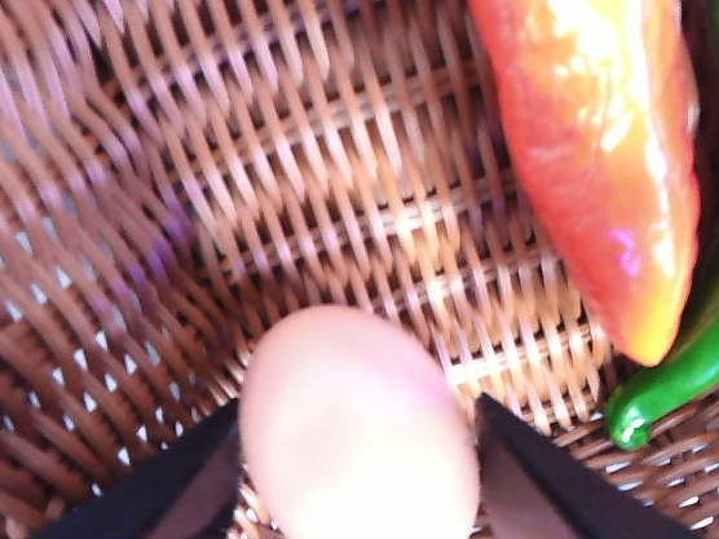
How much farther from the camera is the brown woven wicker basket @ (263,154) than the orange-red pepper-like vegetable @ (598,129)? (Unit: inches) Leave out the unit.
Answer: 1.1
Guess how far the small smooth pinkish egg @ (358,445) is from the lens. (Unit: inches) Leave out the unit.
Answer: 4.0
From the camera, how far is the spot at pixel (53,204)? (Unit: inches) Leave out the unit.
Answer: 4.0
